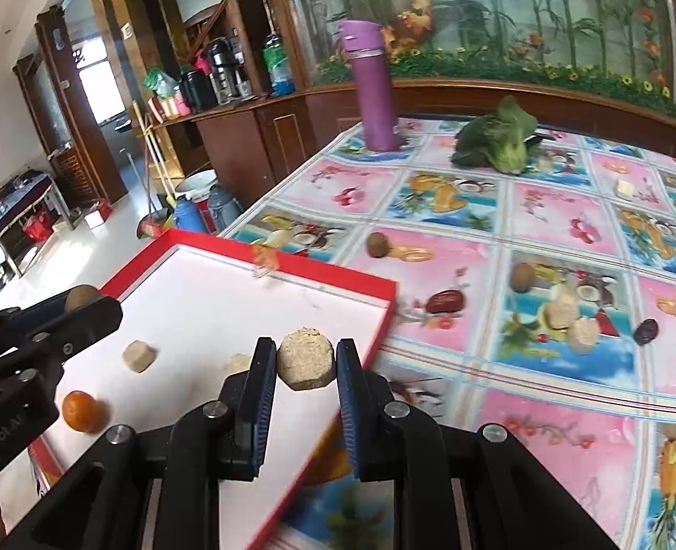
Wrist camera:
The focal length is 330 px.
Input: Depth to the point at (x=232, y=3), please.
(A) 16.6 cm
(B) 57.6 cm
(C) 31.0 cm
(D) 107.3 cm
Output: D
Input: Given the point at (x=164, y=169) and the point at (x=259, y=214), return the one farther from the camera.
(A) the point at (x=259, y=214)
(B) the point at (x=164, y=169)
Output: B
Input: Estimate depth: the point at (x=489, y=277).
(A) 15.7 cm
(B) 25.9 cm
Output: B
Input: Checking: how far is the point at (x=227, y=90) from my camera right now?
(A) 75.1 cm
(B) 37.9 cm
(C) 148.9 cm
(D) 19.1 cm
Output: C
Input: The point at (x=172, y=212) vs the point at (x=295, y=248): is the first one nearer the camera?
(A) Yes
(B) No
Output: B
